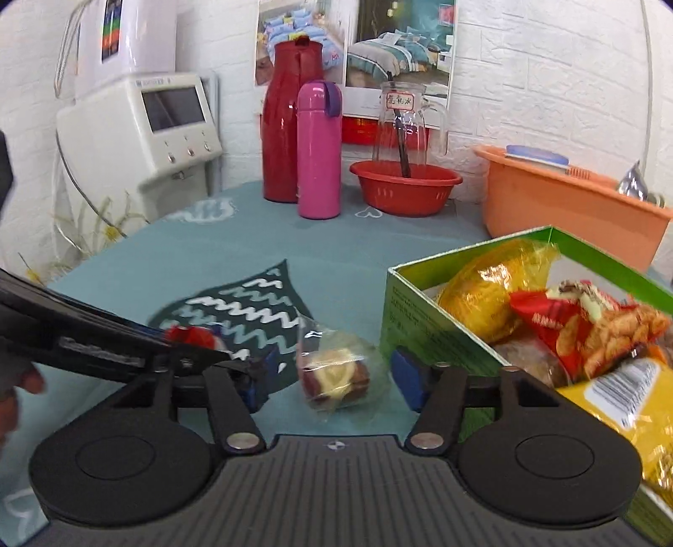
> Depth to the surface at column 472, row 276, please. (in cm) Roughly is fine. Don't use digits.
Eighteen centimetres
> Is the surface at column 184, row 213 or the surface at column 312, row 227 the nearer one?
The surface at column 312, row 227
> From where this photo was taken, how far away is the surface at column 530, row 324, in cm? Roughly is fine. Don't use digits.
Sixteen centimetres
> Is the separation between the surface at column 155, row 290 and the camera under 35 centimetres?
Yes
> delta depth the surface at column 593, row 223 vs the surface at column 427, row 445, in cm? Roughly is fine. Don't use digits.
Twenty-two centimetres
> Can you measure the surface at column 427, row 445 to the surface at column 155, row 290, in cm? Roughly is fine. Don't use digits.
Thirty centimetres
